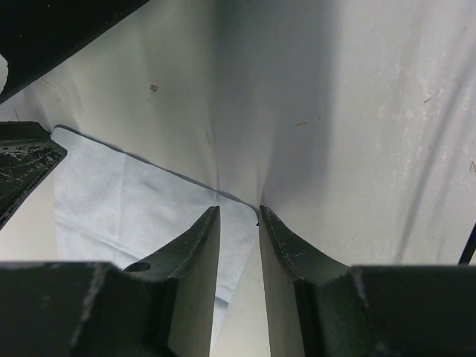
> What distance lies between the cloth at (121, 207) and the tips of the gripper in mm? Leave out the unit.
85
